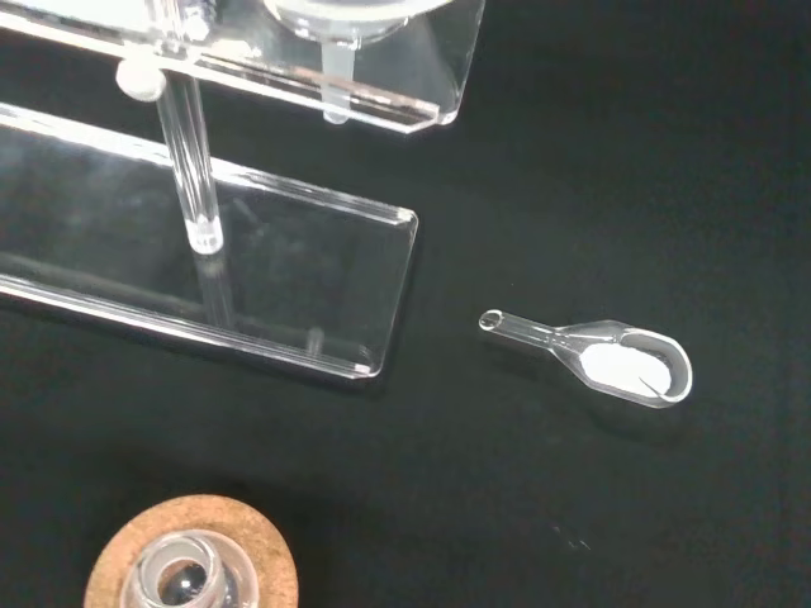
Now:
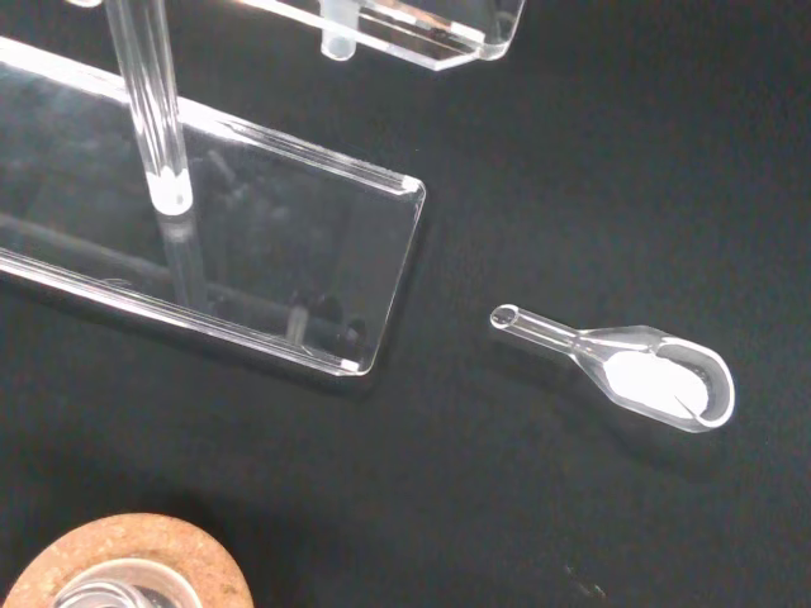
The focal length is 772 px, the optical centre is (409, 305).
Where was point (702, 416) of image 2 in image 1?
[666, 393]
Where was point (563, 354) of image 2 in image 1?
[542, 348]
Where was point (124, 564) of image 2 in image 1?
[189, 533]
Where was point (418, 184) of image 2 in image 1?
[411, 214]
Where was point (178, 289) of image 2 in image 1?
[211, 317]
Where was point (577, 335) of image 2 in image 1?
[553, 331]
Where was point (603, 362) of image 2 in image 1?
[579, 354]
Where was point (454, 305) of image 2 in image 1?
[447, 314]
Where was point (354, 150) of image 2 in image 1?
[355, 190]
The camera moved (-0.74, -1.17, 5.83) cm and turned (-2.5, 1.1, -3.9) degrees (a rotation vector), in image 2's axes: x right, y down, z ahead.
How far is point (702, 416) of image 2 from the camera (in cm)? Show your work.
Match in image 1: (666, 393)
Lens distortion: small
With the camera's turn undone = (666, 393) rotated by (2.5, -1.1, 3.9) degrees = (643, 375)
Shift in x = 643 − 702 = -59 px
Pixels from centre = 643 − 409 = 234 px
Depth = (focal length × move right − pixels from centre × move ahead) ÷ shift = (772 × (-0.74) − 234 × 5.83) ÷ (-59) = (-571.28 − 1364.22) ÷ (-59) = -1935.5 ÷ (-59) = 32.8 cm
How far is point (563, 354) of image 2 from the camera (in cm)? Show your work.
Match in image 1: (542, 348)
Lens distortion: small
With the camera's turn undone = (542, 348) rotated by (2.5, -1.1, 3.9) degrees = (525, 323)
Shift in x = 525 − 563 = -38 px
Pixels from centre = 525 − 409 = 116 px
Depth = (focal length × move right − pixels from centre × move ahead) ÷ shift = (772 × (-0.74) − 116 × 5.83) ÷ (-38) = (-571.28 − 676.28) ÷ (-38) = -1247.56 ÷ (-38) = 32.8 cm
